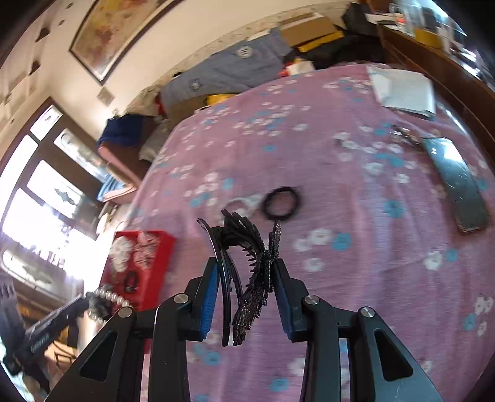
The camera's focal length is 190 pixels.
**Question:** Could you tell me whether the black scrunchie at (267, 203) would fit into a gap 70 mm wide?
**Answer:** yes

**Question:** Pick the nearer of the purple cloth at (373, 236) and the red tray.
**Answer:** the purple cloth

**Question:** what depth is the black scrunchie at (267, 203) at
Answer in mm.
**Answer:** about 277 mm

